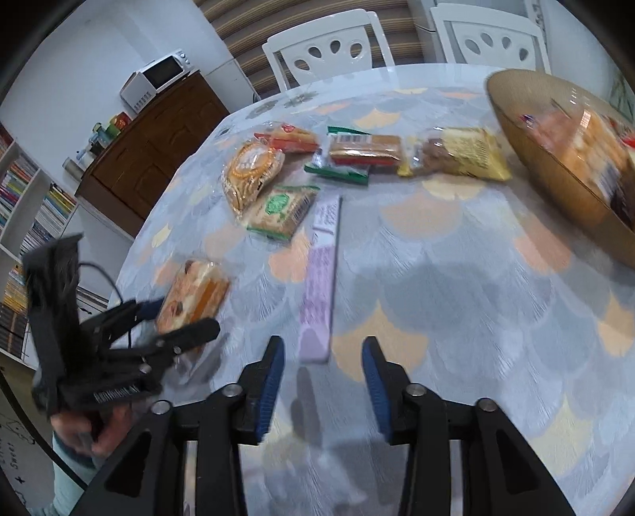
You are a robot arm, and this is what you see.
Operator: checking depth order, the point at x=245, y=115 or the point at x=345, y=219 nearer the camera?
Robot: the point at x=345, y=219
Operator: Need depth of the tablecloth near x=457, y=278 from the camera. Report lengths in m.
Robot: 0.138 metres
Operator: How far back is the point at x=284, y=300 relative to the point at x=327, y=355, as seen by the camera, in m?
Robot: 0.031 metres
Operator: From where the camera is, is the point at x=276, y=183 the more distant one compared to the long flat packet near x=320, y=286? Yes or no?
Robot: yes
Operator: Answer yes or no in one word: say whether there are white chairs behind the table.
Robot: Yes
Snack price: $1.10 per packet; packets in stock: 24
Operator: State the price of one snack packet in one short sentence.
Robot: One snack packet costs $1.10.
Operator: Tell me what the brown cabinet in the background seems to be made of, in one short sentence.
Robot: The brown cabinet seems to be made of wood.
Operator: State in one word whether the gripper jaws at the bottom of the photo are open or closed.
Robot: Open
